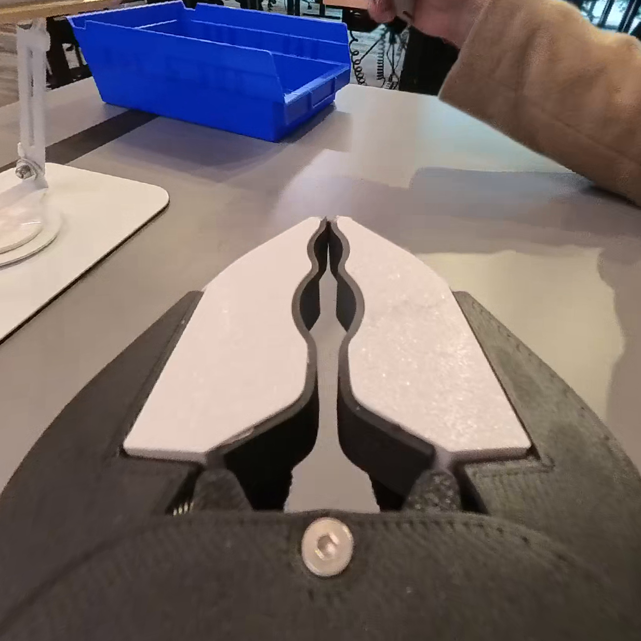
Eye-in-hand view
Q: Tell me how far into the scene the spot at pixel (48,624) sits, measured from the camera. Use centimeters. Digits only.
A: 4.9
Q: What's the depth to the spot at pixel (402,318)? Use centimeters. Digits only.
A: 8.8
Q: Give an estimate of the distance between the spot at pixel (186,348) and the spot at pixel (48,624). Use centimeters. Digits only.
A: 4.2
